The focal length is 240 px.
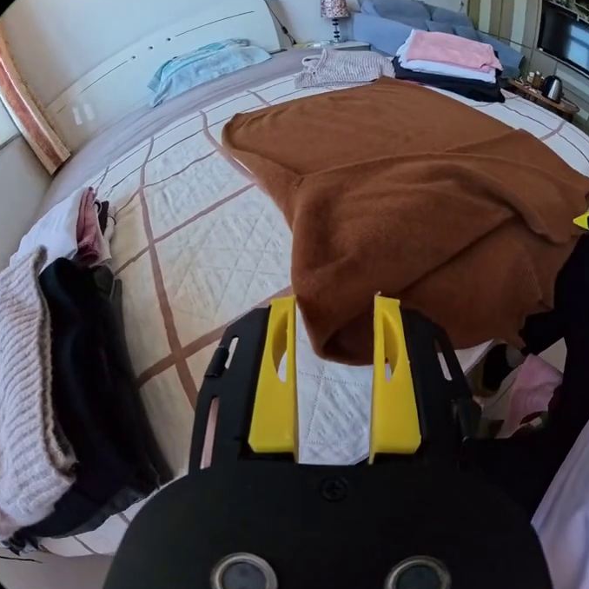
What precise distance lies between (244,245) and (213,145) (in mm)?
375

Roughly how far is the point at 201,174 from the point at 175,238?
0.576 feet

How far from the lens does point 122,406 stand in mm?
194

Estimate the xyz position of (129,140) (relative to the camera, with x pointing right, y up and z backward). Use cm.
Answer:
(-77.1, 69.9, -84.6)

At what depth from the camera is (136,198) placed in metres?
0.456

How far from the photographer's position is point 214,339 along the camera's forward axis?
0.799 feet

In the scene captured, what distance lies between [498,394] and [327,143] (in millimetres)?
936

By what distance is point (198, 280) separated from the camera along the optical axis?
288mm

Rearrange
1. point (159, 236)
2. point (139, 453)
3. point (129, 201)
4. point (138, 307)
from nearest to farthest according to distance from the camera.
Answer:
point (139, 453) → point (138, 307) → point (159, 236) → point (129, 201)

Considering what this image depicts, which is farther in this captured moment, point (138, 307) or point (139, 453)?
point (138, 307)

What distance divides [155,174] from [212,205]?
0.293 meters

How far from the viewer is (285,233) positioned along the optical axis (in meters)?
0.292

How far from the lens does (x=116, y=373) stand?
217mm

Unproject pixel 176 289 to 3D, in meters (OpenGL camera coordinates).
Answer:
(-0.149, 0.007, -0.289)

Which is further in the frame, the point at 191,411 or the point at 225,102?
the point at 225,102

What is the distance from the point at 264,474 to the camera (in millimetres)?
49

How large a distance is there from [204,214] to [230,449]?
1.186ft

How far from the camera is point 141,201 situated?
44.4 cm

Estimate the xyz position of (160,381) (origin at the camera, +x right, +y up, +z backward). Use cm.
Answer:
(-14.8, -9.2, -23.4)

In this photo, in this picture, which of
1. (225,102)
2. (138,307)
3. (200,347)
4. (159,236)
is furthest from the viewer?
(225,102)

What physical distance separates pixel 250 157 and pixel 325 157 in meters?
0.135

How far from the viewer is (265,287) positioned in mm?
259

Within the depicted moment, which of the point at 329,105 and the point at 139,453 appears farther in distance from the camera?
the point at 329,105
